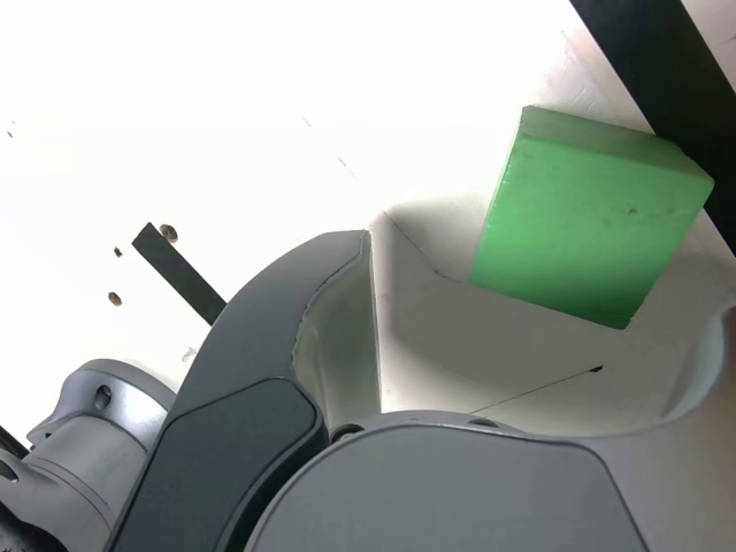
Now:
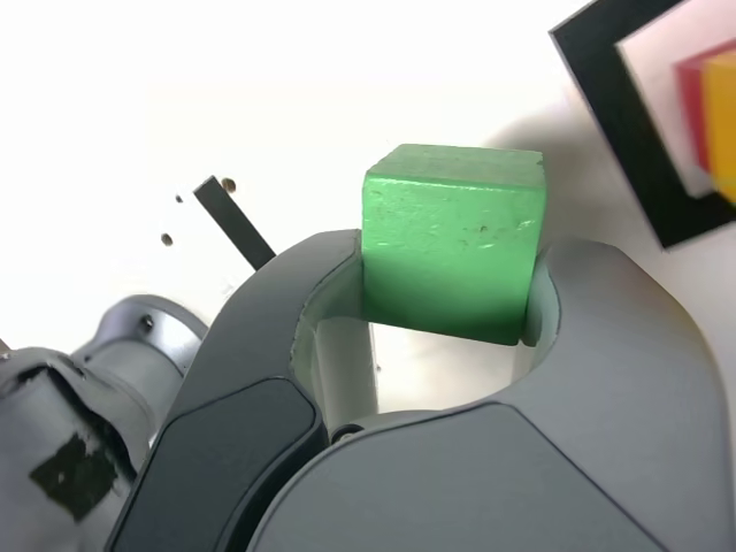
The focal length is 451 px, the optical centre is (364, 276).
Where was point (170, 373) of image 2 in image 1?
[135, 451]
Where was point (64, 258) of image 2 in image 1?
[16, 322]
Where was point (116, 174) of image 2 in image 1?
[46, 226]
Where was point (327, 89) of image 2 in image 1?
[261, 100]
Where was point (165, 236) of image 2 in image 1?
[111, 294]
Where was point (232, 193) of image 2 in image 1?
[175, 243]
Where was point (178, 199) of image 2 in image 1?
[117, 252]
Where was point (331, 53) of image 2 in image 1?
[259, 52]
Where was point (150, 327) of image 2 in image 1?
[109, 398]
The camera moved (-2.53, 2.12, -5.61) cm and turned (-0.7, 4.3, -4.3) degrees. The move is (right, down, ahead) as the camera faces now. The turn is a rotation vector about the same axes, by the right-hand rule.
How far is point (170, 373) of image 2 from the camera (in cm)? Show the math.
Same point in image 1: (135, 451)
Lens distortion: small
Without the rotation = (135, 451) rotated by (0.7, -4.3, 4.3) degrees = (79, 433)
Shift in x = 79 − 170 = -91 px
Pixels from centre = 79 − 364 = -285 px
Depth = (focal length × move right − pixels from centre × move ahead) / shift = (451 × (-2.53) − (-285) × (-5.61)) / (-91) = (-1141.03 − 1598.85) / (-91) = -2739.88 / (-91) = 30.1 cm
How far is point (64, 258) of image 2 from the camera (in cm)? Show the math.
Same point in image 1: (16, 322)
Lens distortion: small
Without the rotation = (16, 322) rotated by (0.7, -4.3, 4.3) degrees = (-44, 290)
Shift in x = -44 − 64 = -108 px
Pixels from centre = -44 − 364 = -408 px
Depth = (focal length × move right − pixels from centre × move ahead) / shift = (451 × (-2.53) − (-408) × (-5.61)) / (-108) = (-1141.03 − 2288.88) / (-108) = -3429.91 / (-108) = 31.8 cm
